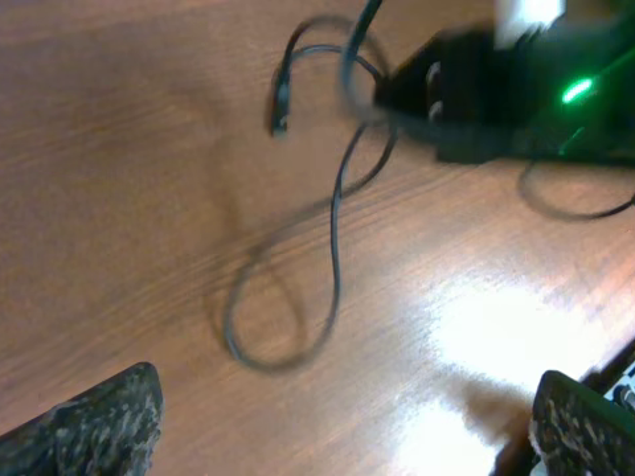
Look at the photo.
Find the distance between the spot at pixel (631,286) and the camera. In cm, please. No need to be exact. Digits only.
57

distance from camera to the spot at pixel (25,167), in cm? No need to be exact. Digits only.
38

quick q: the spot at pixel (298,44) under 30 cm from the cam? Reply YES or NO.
NO

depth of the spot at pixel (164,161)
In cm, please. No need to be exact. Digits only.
41

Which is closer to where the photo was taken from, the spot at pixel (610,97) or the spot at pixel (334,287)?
spot at pixel (610,97)

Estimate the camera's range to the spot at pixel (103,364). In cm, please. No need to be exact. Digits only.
37

